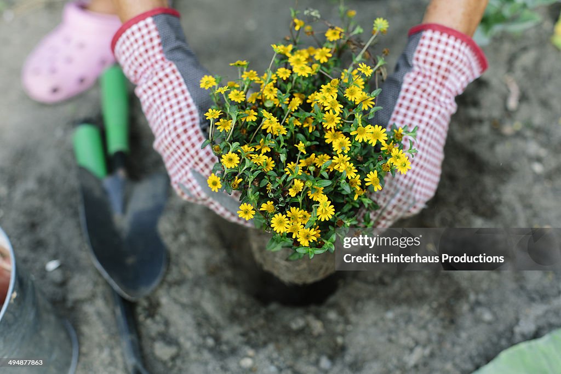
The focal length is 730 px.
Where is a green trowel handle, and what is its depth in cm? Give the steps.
Pixel: (115, 109)
Edge pixels: (113, 66), (117, 151)
Size in pixels = sqrt((117 - 113)^2 + (151 - 66)^2) = 85 px
Physical size: about 10.6 cm
Depth = focal length * physical size / size in pixels = 730 * 10.6 / 85 = 91.0 cm
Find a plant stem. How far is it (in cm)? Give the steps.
Pixel: (363, 51)
Edge pixels: (348, 72), (377, 31)
Size in pixels = sqrt((377 - 348)^2 + (72 - 31)^2) = 50 px
Physical size: about 4.4 cm
Depth = focal length * physical size / size in pixels = 730 * 4.4 / 50 = 64.2 cm
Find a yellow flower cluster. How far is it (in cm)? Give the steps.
Pixel: (304, 137)
Edge pixels: (290, 245), (344, 11)
Size in pixels = sqrt((344 - 290)^2 + (245 - 11)^2) = 240 px
Physical size: about 20.2 cm
Depth = focal length * physical size / size in pixels = 730 * 20.2 / 240 = 61.4 cm
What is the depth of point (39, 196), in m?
0.876
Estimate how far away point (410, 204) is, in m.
0.691
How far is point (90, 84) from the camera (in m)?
0.967
